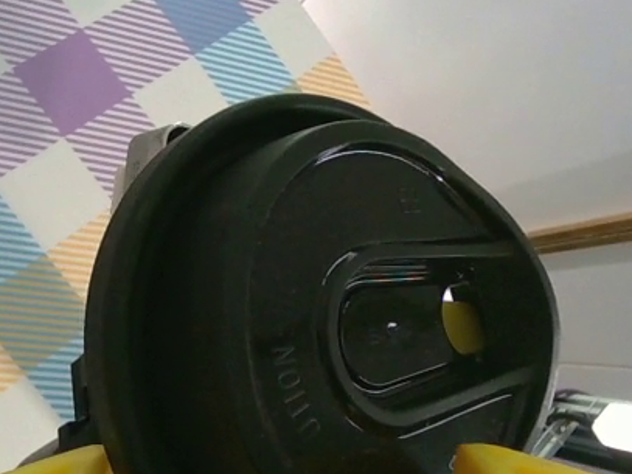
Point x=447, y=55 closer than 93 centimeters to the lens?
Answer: No
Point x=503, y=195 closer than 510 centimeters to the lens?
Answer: Yes
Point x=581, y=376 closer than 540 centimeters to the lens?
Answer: Yes
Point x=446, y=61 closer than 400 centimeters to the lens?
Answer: Yes
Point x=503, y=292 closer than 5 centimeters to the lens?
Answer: No
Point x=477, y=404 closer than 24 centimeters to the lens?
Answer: Yes
